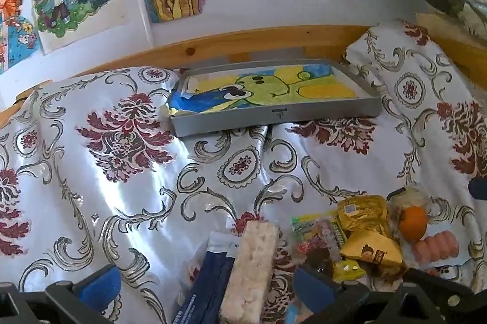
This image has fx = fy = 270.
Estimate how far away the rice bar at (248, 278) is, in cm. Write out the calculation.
Real size ≈ 3.7 cm
Edges: (229, 277), (270, 281)
Apparent size = √((270 − 229)² + (281 − 277)²) = 41 px
Depth = focal length × real size ÷ apparent size = 270 × 3.7 ÷ 41 = 24.4 cm
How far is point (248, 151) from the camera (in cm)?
37.0
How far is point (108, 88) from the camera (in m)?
0.44
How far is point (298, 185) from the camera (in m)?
0.33
